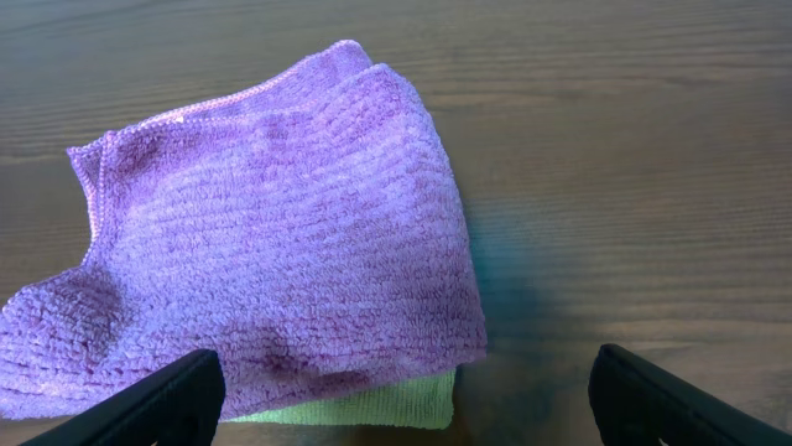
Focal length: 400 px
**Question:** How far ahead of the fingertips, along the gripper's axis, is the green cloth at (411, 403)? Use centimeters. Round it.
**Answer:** The green cloth at (411, 403): 4 centimeters.

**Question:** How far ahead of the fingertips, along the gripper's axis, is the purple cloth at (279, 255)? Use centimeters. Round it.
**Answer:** The purple cloth at (279, 255): 7 centimeters.

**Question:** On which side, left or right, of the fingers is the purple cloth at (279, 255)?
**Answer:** Hmm, left.

